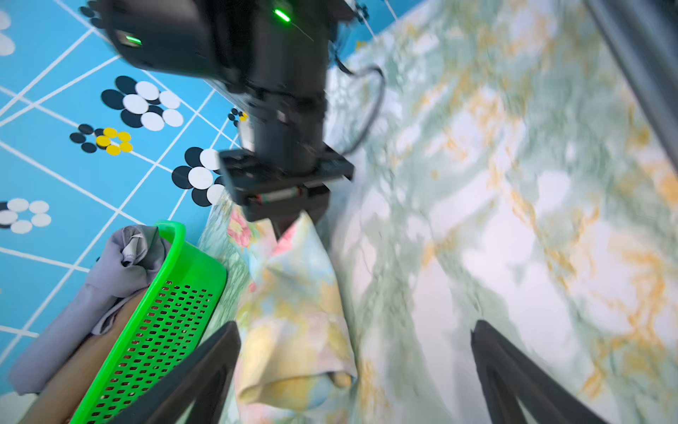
**Question:** How far forward along the gripper's axis does the tan garment at (x=83, y=370) sit relative to the gripper's fingertips in millimeters? Roughly is fine. Answer in a sentence.
**Answer:** I'd say 122 millimetres.

**Question:** How far off is the lilac garment at (x=125, y=270) from the hand's fingertips in millimeters? Roughly is fine. Answer in a sentence.
**Answer:** Distance is 406 millimetres.

**Question:** Please state the horizontal and vertical adjustment that aligns the gripper's axis with the tan garment at (x=83, y=370). In millimeters, please. Roughly is fine. Answer in a sentence.
**Answer:** You'd go 350 millimetres left and 240 millimetres down.

